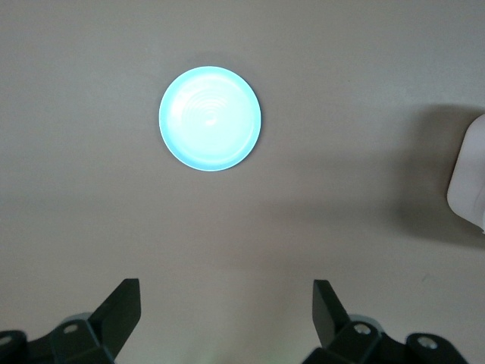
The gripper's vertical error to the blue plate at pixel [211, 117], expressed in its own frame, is 0.153 metres up.
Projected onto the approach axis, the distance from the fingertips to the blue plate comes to 0.396 metres.
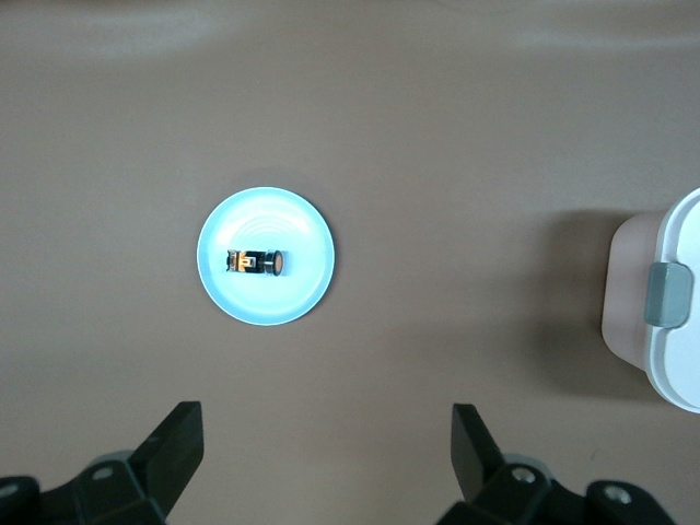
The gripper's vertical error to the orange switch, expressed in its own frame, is 0.032 metres up.
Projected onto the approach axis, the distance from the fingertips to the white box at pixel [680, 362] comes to 0.256 metres.
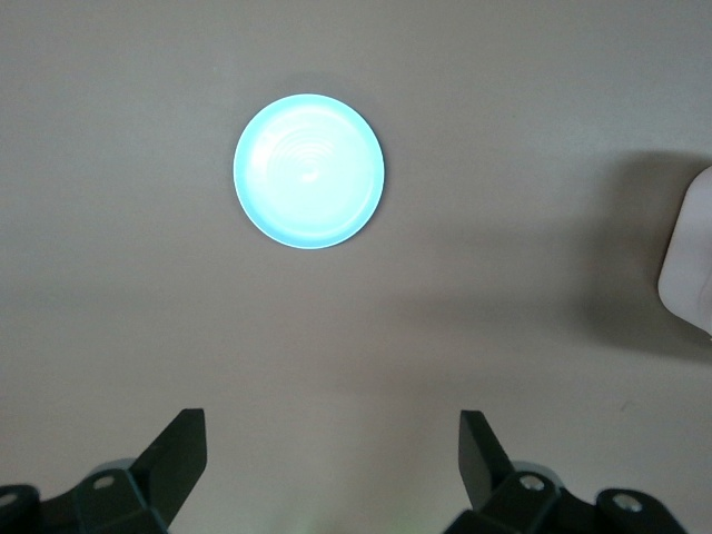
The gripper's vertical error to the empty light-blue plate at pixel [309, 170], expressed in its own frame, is 0.156 metres up.
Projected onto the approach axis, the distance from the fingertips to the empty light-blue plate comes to 0.394 metres.
